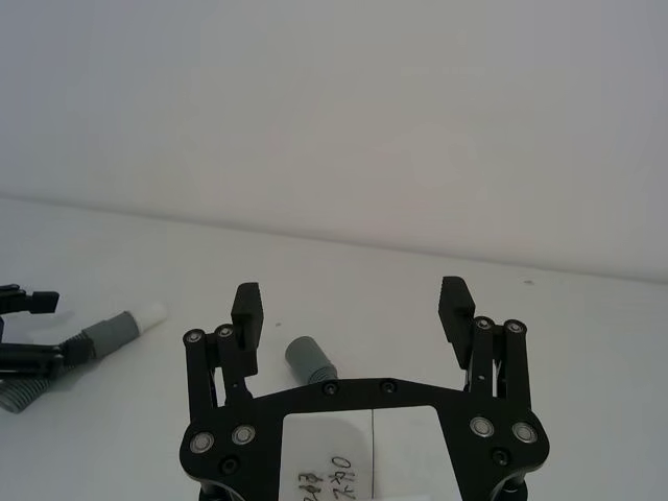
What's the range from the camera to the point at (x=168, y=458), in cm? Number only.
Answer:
25.5
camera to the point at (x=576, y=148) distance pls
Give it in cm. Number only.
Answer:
39.2
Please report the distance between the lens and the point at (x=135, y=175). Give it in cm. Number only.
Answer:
49.6
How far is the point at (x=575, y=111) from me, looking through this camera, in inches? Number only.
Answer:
14.8
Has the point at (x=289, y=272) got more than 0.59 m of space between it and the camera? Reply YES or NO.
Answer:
NO.
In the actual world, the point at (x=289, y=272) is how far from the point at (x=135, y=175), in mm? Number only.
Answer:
240
